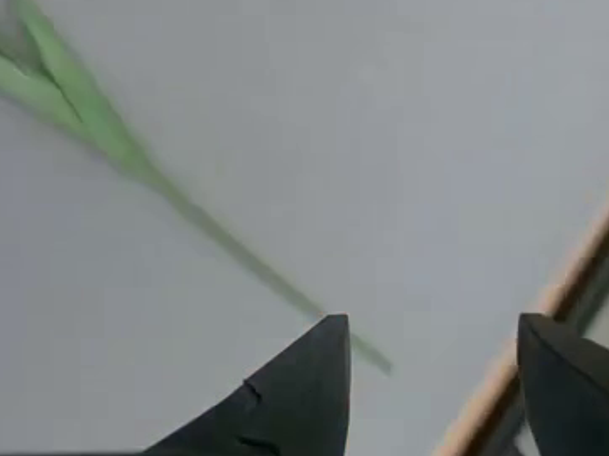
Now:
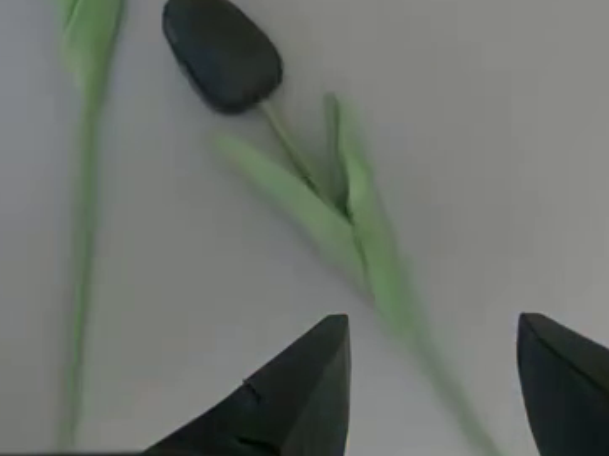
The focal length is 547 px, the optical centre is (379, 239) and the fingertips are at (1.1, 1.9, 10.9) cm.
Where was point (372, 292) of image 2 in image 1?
[91, 137]
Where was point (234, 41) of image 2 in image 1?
out of view
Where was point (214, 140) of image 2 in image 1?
out of view
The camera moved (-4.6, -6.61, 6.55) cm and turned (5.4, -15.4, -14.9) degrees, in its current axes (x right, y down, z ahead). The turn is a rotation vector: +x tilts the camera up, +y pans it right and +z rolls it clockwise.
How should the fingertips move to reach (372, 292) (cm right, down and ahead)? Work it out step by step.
Match in image 1: (91, 137)
Lens distortion: small
Corrected for the turn = (91, 137) rotated by (-5.4, 15.4, 14.9) degrees = (286, 151)
Parallax in y = 151 − 292 = -141 px
Pixels from centre = 151 − 239 = -88 px
Depth = (focal length × move down − pixels from centre × move ahead) / parallax = (547 × (-6.61) − (-88) × 6.55) / (-141) = (-3615.67 − (-576.4)) / (-141) = -3039.27 / (-141) = 21.6 cm
Right of the camera = (x − centre x) × depth / focal length = (372 − 379) × 21.6 / 547 = -0.3 cm
Down from the camera = (y − centre y) × depth / focal length = (292 − 239) × 21.6 / 547 = 2.1 cm
Offset = (right, down, depth) − fingertips = (-0.3, 2.1, 21.6) − (1.1, 1.9, 10.9) = (-1.4, 0.2, 10.7) cm
Between the fingers? no
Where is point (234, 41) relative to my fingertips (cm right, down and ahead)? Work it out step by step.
Match in image 1: out of view, so can't triangulate
Depth by eye ≈ 19.1 cm
Right of the camera = (x − centre x) × depth / focal length = (234 − 379) × 19.1 / 547 = -5.1 cm
Down from the camera = (y − centre y) × depth / focal length = (41 − 239) × 19.1 / 547 = -6.9 cm
Offset = (right, down, depth) − fingertips = (-5.1, -6.9, 19.1) − (1.1, 1.9, 10.9) = (-6.2, -8.8, 8.2) cm
Between the fingers? no
